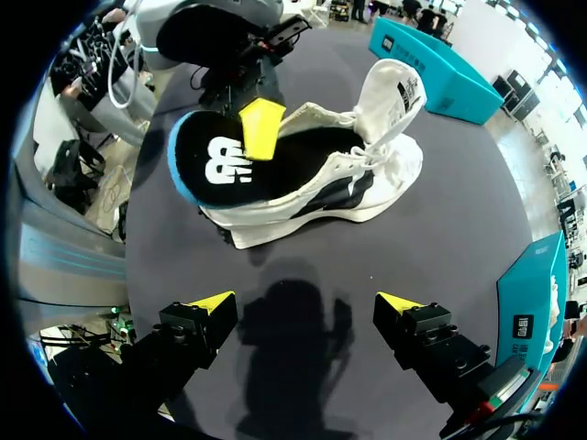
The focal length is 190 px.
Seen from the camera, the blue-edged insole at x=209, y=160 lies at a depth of 9.7 cm.
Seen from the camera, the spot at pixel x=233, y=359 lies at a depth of 18.6 cm.
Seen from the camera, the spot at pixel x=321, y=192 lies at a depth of 15.3 cm.
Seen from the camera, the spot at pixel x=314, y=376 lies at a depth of 18.6 cm.
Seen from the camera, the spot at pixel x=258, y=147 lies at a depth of 11.4 cm.
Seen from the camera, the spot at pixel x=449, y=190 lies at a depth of 27.3 cm.
